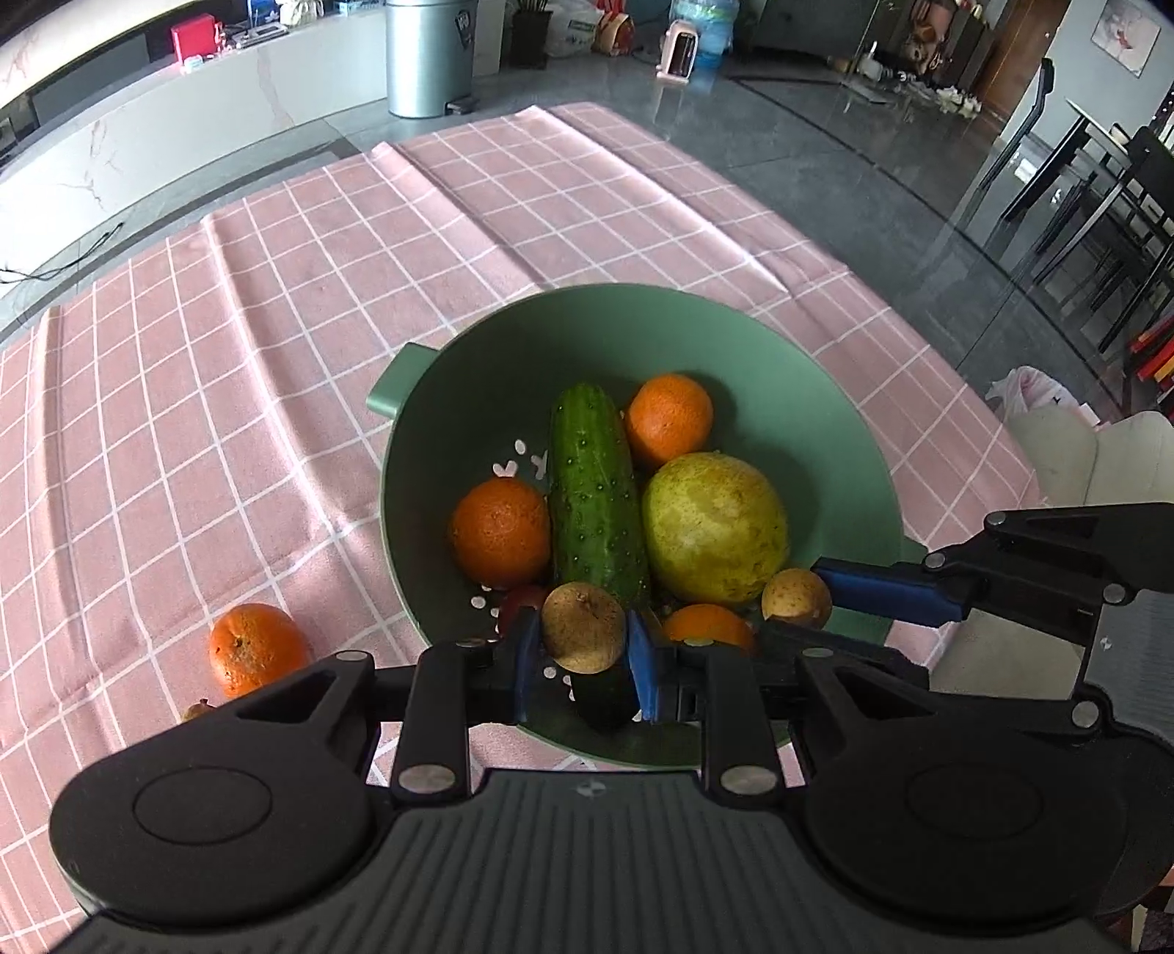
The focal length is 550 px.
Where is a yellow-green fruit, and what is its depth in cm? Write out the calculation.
Position in the image: (715, 521)
Opposite edges: (707, 452), (723, 603)
Size in the image = sqrt((723 - 707)**2 + (603 - 452)**2) = 152 px
Actual size ~ 6.2 cm
Depth = focal length * actual size / size in the image = 550 * 6.2 / 152 = 22.4 cm
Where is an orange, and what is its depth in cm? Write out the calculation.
Position in the image: (499, 531)
Opposite edges: (485, 482), (517, 585)
Size in the image = sqrt((517 - 485)**2 + (585 - 482)**2) = 108 px
Actual size ~ 4.3 cm
Depth = focal length * actual size / size in the image = 550 * 4.3 / 108 = 21.9 cm
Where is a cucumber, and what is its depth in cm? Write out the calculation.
Position in the image: (596, 525)
Opposite edges: (549, 500), (637, 492)
Size in the image = sqrt((637 - 549)**2 + (500 - 492)**2) = 88 px
Actual size ~ 3.6 cm
Depth = focal length * actual size / size in the image = 550 * 3.6 / 88 = 22.5 cm
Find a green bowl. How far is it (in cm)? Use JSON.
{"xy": [462, 402], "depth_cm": 21.7}
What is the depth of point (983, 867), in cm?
3.6
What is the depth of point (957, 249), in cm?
141.0
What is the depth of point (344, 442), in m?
0.263
